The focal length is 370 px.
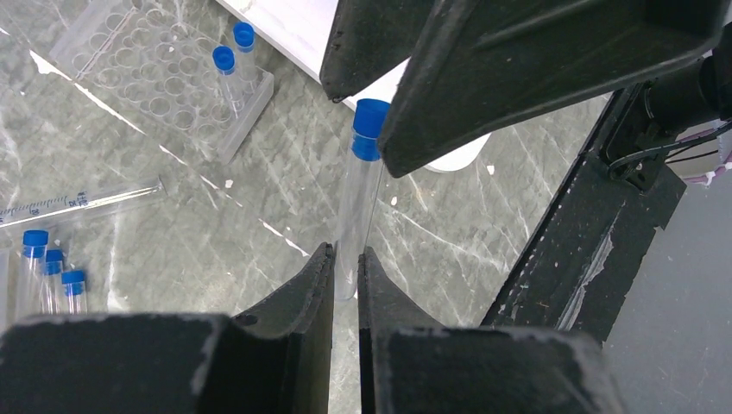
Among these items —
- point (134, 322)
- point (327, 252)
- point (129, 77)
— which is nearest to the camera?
point (134, 322)

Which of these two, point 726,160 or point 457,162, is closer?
point 457,162

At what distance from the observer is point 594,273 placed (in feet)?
1.236

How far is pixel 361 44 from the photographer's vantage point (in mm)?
123

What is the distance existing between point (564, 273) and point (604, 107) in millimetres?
195

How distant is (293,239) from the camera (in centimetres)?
31.3

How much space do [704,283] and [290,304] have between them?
516 mm

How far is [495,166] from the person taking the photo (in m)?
0.369

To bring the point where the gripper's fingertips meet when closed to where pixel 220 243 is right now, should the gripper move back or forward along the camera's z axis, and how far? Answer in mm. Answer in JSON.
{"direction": "forward", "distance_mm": 149}

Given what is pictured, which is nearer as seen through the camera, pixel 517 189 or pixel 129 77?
pixel 129 77

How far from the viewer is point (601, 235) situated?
1.264 feet

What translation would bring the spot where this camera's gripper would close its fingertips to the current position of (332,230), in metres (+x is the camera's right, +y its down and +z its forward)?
(-0.022, 0.001, 0.173)

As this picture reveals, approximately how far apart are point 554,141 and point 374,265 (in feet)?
1.137

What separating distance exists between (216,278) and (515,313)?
27.2 cm

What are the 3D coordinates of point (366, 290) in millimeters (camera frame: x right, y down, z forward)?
(0, 21, 96)

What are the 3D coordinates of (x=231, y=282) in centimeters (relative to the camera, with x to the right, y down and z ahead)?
(-10.7, 5.9, 29.7)

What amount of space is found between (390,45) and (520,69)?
0.054 metres

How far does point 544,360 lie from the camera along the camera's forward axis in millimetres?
32

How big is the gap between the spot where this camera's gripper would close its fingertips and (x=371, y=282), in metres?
0.049

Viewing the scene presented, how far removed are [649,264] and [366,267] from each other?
0.417 metres

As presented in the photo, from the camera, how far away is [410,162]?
0.095 m

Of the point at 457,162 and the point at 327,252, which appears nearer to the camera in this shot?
the point at 327,252

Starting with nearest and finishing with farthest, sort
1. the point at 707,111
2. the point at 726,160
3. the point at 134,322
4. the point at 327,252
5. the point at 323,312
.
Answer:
the point at 134,322 → the point at 323,312 → the point at 327,252 → the point at 707,111 → the point at 726,160

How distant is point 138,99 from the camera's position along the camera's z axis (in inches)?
11.63

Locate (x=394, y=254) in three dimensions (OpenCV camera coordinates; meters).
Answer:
(0.027, 0.041, 0.333)

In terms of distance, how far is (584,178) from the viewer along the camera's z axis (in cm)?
39.0

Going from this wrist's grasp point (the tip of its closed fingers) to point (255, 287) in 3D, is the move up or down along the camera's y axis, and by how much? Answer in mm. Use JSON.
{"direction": "down", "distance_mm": 46}
